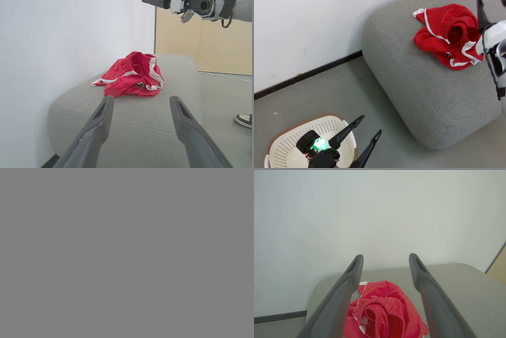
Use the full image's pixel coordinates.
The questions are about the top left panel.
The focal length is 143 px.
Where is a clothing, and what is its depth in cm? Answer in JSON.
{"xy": [130, 78], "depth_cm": 46.0}
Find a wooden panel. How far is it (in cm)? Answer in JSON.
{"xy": [234, 49], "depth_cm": 163.9}
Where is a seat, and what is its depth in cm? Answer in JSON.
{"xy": [138, 124], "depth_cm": 39.8}
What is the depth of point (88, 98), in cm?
49.5
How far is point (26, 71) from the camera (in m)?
0.473
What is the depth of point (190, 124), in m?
0.076
